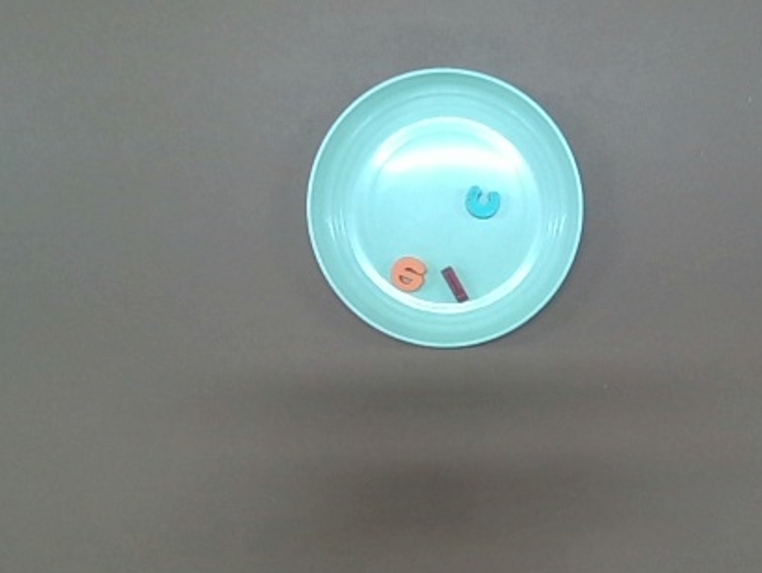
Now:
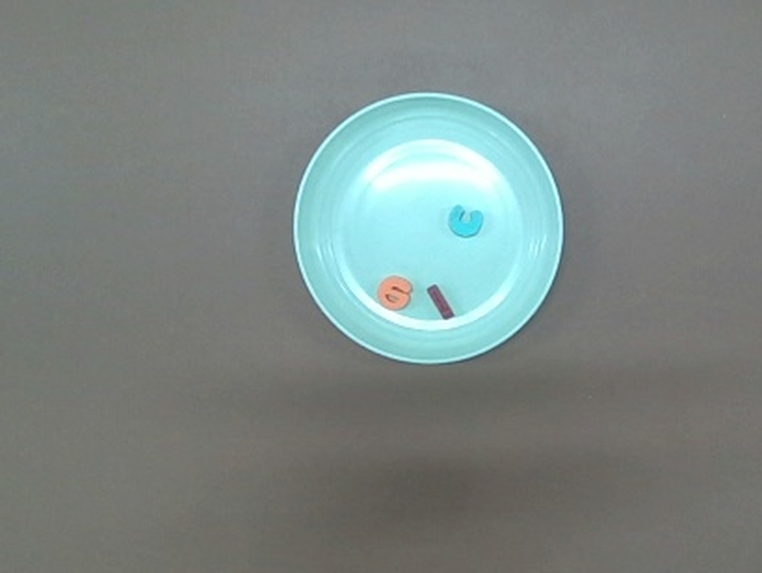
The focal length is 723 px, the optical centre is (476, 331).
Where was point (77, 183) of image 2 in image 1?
[84, 154]
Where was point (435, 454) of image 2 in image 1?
[446, 442]
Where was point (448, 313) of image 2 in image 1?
[463, 296]
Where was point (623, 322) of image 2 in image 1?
[641, 310]
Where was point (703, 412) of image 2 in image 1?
[721, 403]
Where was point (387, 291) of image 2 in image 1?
[400, 272]
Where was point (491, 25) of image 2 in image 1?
[514, 1]
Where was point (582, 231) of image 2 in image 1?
[602, 215]
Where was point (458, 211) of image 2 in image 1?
[475, 191]
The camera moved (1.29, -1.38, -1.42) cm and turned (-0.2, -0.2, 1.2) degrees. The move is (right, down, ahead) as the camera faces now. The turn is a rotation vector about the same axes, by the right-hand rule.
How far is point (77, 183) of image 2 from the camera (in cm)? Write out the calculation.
Match in image 1: (84, 154)
Lens distortion: small
Without the rotation = (84, 154) rotated by (0.2, 0.2, -1.2) degrees = (83, 160)
Shift in y = 160 - 183 = -23 px
Pixels from centre = 160 - 331 = -171 px
Depth = (focal length * move down - pixels from centre * move ahead) / shift = (723 * (-1.38) - (-171) * (-1.42)) / (-23) = (-997.74 - 242.82) / (-23) = -1240.56 / (-23) = 53.9 cm
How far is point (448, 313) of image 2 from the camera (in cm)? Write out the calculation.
Match in image 1: (463, 296)
Lens distortion: small
Without the rotation = (463, 296) rotated by (0.2, 0.2, -1.2) degrees = (465, 294)
Shift in y = 294 - 313 = -19 px
Pixels from centre = 294 - 331 = -37 px
Depth = (focal length * move down - pixels from centre * move ahead) / shift = (723 * (-1.38) - (-37) * (-1.42)) / (-19) = (-997.74 - 52.54) / (-19) = -1050.28 / (-19) = 55.3 cm
